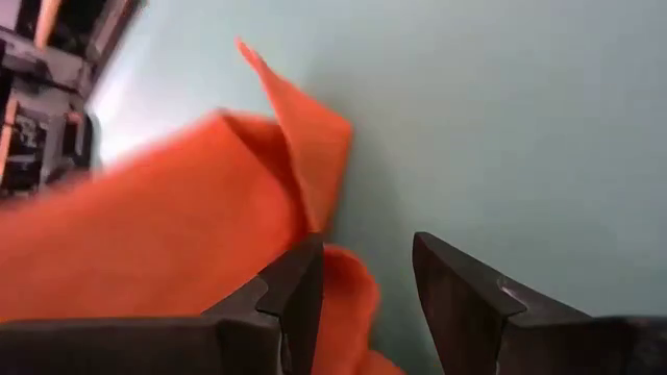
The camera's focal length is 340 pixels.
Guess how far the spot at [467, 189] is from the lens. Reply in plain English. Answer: I'd estimate 0.131 meters.
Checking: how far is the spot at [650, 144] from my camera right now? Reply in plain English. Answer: The spot at [650, 144] sits about 0.099 meters away.
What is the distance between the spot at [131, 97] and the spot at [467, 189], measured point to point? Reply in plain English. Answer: It comes to 0.452 meters.
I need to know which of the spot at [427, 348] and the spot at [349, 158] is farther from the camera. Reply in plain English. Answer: The spot at [349, 158] is deeper.
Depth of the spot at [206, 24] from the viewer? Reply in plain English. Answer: 0.308 meters.
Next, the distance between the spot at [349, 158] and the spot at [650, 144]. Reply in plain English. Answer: Around 0.115 meters, point to point.
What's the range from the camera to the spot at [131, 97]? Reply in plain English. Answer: Close to 0.433 meters.
